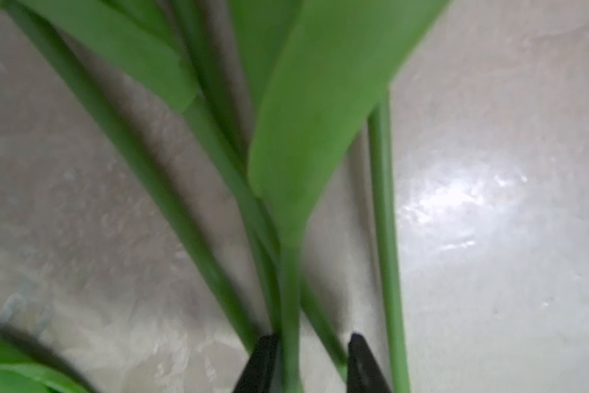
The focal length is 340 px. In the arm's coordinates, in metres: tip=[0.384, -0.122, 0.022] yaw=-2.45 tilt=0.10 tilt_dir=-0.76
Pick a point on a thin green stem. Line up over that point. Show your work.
Thin green stem: pixel (393, 320)
Going straight down, the gripper lands at: (308, 335)
Offset right in the image ≈ 0.024 m
Offset up in the image ≈ 0.007 m
Image right, in the arm's axes = (cos(yaw), sin(yaw)) = (cos(-2.45), sin(-2.45)) = (-0.770, -0.638)
Image up, in the arm's axes = (-sin(yaw), cos(yaw)) = (0.638, -0.770)
Move = offset right * image right + offset up * image up = 0.024 * (-0.770, -0.638) + 0.007 * (0.638, -0.770) = (-0.014, -0.021) m
New position = tip + move = (0.384, -0.122) + (-0.014, -0.021) = (0.370, -0.143) m
Distance to move = sqrt((-0.014)^2 + (-0.021)^2) = 0.025 m
Lined up already (within 0.02 m)? 0.025 >= 0.02, so no
